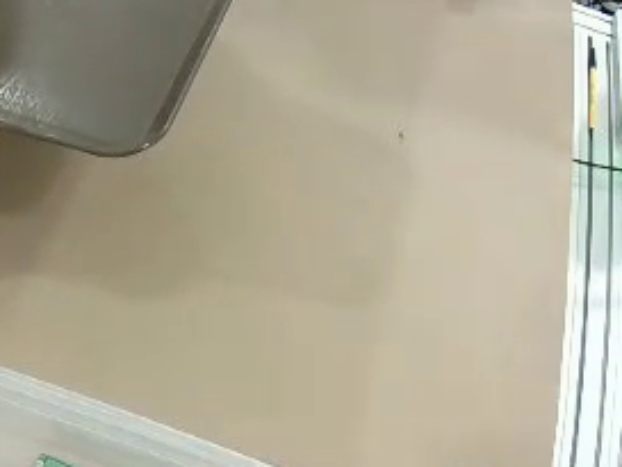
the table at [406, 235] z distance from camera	75 centimetres
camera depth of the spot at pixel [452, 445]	66 centimetres
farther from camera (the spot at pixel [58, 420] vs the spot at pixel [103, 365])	the spot at pixel [103, 365]
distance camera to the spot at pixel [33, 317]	64 centimetres
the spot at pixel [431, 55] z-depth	86 centimetres
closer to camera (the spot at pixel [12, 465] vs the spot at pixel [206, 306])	the spot at pixel [12, 465]
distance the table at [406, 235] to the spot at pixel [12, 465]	40 centimetres
